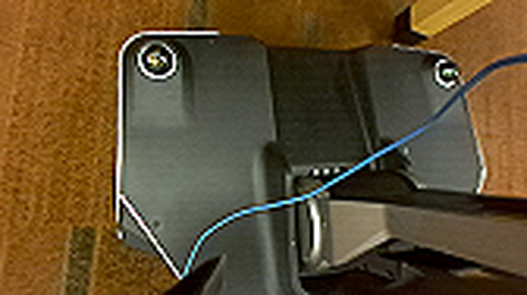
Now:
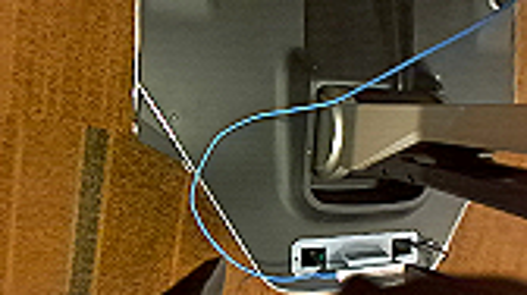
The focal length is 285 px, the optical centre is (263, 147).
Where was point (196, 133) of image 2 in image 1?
[179, 237]
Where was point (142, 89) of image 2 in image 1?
[123, 199]
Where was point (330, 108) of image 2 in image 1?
[307, 202]
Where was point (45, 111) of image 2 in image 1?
[31, 217]
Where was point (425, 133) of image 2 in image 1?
[393, 231]
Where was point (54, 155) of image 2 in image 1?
[38, 261]
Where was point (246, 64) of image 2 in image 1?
[223, 163]
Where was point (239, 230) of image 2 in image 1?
out of view
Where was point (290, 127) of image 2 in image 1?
[271, 220]
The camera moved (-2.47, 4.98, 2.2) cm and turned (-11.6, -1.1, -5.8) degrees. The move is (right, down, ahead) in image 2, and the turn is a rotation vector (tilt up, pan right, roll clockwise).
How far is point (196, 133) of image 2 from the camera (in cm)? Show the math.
Same point in image 1: (179, 237)
Lens distortion: small
Without the rotation = (179, 237) rotated by (11.6, 1.1, 5.8) degrees = (183, 168)
Disparity in y = 168 - 133 = 35 px
Pixels from centre = 168 - 147 = 21 px
Depth = (focal length * move down - pixels from centre * move ahead) / disparity = (285 * 4.98 - 21 * 2.2) / 35 = (1419.3 - 46.2) / 35 = 1373.1 / 35 = 39.2 cm
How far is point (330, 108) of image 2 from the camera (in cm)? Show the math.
Same point in image 1: (307, 202)
Lens distortion: small
Without the rotation = (307, 202) rotated by (11.6, 1.1, 5.8) degrees = (309, 148)
Disparity in y = 148 - 108 = 40 px
Pixels from centre = 148 - 147 = 1 px
Depth = (focal length * move down - pixels from centre * move ahead) / disparity = (285 * 4.98 - 1 * 2.2) / 40 = (1419.3 - 2.2) / 40 = 1417.1 / 40 = 35.4 cm
